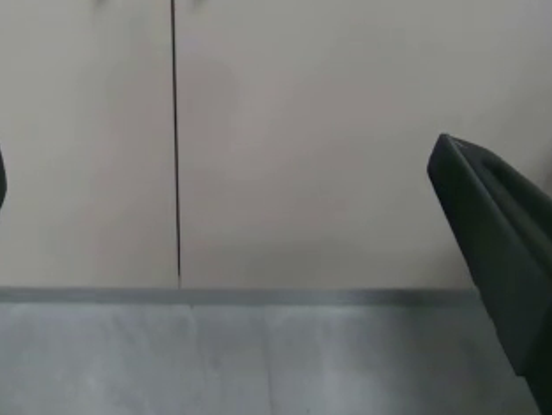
I'd like to know which is nearer the camera: the cupboard doors near <321, 71> or the point at <110, 366>. -> The cupboard doors near <321, 71>.
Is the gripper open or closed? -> The gripper is open.
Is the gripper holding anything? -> No, it's empty.
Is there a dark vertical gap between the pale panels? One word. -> Yes
